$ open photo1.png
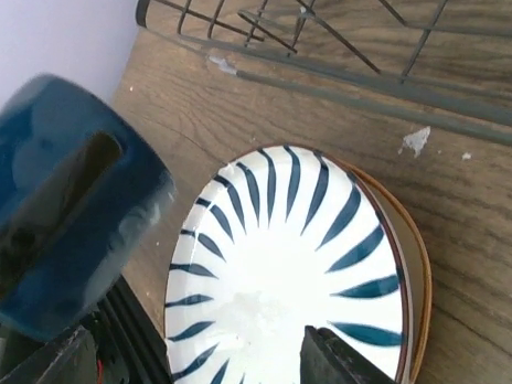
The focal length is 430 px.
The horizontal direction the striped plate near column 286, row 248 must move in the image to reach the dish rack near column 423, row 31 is right.
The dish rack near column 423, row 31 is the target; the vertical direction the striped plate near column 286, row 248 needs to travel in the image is up.
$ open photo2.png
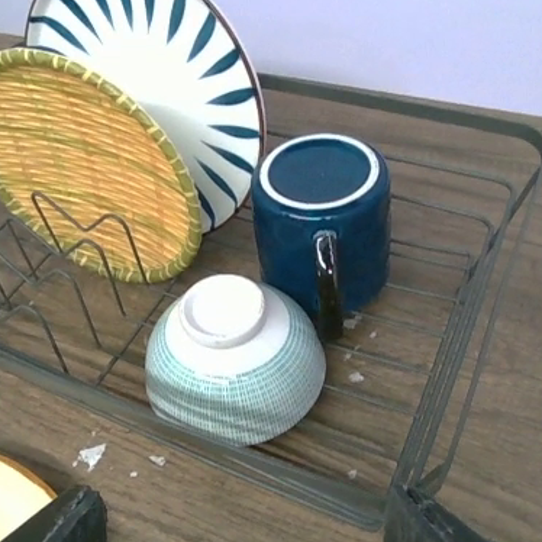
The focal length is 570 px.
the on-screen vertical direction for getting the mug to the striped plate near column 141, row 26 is up
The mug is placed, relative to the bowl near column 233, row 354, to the right in this shot.
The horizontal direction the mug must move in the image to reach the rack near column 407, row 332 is right.
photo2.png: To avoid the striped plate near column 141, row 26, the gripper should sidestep right.
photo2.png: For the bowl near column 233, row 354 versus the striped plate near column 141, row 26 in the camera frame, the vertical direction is down.
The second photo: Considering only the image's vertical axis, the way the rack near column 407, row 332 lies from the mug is down.
